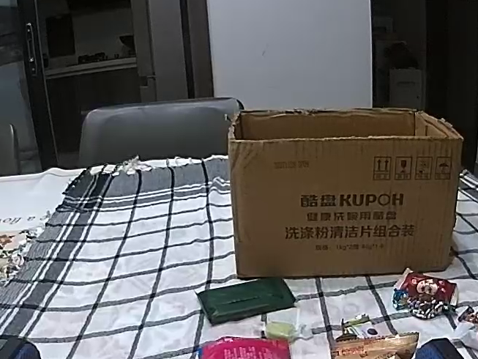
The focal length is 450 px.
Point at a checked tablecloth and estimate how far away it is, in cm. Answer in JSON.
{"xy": [124, 302], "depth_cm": 45.5}
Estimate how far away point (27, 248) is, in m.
0.58
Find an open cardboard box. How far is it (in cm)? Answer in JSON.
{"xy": [345, 193], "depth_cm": 42.5}
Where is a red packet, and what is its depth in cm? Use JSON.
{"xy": [427, 288], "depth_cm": 40.9}
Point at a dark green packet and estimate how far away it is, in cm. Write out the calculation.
Location: (246, 300)
Endpoints: (202, 309), (290, 290)
Size in pixels = √((290 − 202)² + (309 − 290)²) = 90 px
True size ≈ 9.0 cm
Depth = focal length × true size ÷ size in pixels = 450 × 9.0 ÷ 90 = 45.0 cm
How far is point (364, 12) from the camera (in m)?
1.48
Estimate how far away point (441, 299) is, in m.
0.39
